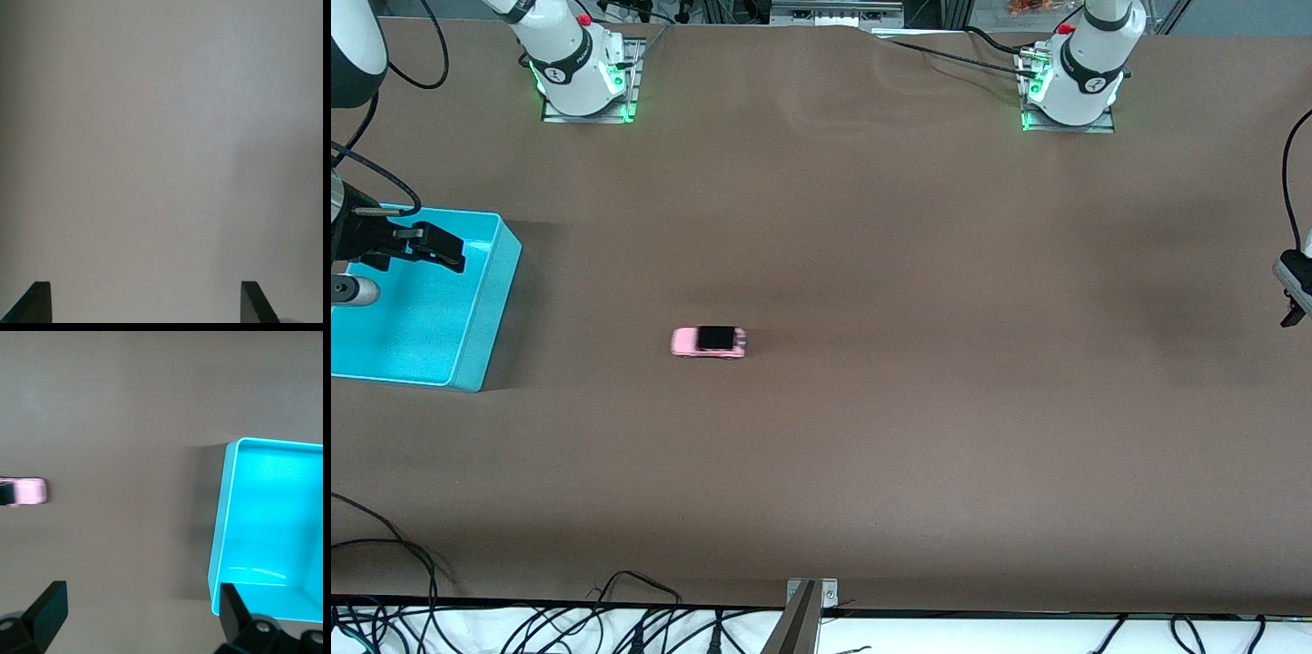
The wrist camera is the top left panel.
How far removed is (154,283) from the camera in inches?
16.35

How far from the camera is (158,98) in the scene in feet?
1.251

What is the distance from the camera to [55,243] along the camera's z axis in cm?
46.5

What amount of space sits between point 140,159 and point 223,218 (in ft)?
0.402

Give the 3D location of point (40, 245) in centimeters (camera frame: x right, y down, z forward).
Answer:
(-17.9, 12.4, 47.5)

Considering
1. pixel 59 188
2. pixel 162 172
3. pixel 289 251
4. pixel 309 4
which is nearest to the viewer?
pixel 309 4

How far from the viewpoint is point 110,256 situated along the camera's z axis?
17.08 inches

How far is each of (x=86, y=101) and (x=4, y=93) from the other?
137 millimetres

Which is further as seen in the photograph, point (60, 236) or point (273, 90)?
point (60, 236)

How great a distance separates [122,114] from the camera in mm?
400

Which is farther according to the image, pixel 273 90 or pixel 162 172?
pixel 162 172

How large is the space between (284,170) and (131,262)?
0.744ft

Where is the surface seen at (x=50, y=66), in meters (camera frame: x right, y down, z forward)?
(-0.147, -0.125, 0.428)

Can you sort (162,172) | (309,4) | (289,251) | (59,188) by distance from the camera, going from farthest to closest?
(59,188) > (162,172) > (289,251) > (309,4)

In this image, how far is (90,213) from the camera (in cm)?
43.6

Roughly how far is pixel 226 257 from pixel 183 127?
16.1 centimetres

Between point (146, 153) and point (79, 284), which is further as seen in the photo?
point (79, 284)

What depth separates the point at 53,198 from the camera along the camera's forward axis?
0.454 m

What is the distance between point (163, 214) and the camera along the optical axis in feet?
1.306

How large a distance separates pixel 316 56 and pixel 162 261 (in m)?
0.292

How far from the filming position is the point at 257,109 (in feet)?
1.127

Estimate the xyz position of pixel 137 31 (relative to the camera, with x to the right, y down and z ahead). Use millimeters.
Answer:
(-28, -153, 379)

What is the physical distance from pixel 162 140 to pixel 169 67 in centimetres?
8.5
